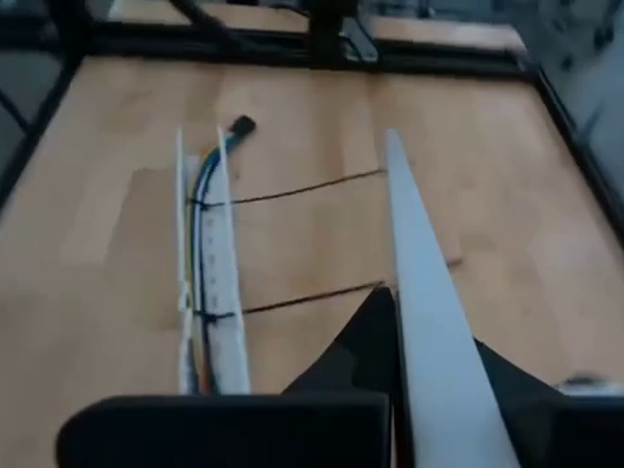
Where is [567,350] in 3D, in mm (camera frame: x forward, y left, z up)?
(415, -268, -123)

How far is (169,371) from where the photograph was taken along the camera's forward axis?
0.393 metres

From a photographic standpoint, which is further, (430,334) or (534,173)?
(534,173)

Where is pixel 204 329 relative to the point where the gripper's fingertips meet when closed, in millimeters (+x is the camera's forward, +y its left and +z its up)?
(310, 124, -73)

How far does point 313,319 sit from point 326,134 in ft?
0.934

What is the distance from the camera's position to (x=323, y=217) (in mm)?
511

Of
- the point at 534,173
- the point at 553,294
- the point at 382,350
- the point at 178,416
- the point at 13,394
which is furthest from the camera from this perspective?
the point at 534,173

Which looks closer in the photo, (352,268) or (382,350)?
(382,350)

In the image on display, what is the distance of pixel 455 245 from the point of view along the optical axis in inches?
19.44

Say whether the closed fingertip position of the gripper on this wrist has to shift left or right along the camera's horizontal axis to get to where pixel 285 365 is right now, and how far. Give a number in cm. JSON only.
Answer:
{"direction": "left", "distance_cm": 4.6}

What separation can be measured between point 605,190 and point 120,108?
2.226 ft

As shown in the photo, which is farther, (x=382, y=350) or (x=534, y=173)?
(x=534, y=173)

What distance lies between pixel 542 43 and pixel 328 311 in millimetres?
2782

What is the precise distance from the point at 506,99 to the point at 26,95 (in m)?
0.723

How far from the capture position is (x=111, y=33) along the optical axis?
687 mm

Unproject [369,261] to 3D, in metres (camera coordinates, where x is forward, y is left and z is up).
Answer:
(0.477, -0.067, -0.032)

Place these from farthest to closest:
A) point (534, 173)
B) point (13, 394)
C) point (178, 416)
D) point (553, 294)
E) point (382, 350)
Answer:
point (534, 173) → point (553, 294) → point (13, 394) → point (382, 350) → point (178, 416)

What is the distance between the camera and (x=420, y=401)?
2.43 inches

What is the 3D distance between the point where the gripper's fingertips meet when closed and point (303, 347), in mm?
319

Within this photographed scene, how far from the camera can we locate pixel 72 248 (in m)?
0.467

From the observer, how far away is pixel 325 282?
0.458m

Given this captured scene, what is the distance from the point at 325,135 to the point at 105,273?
326mm

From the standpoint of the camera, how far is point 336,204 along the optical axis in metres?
0.525

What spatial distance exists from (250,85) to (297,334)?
1.358ft

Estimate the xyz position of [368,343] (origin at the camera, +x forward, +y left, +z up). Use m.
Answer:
(0.074, -0.010, -0.019)

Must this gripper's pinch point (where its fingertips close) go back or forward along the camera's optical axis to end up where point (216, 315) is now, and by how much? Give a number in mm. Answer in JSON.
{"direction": "forward", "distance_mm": 318}

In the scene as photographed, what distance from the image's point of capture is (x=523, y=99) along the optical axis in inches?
27.12
